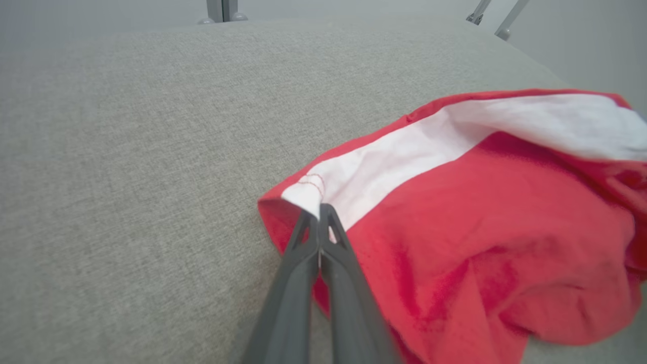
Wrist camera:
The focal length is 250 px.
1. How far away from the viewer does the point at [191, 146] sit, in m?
Its depth is about 0.140m.
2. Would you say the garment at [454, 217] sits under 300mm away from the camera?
Yes
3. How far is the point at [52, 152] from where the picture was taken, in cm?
The point at [52, 152] sits about 11.6cm away.
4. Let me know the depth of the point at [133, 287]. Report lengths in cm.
About 9.6cm.
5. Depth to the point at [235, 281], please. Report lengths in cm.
About 10.8cm.
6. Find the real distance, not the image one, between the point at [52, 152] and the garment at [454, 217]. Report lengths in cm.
Best guess: 20.5cm.
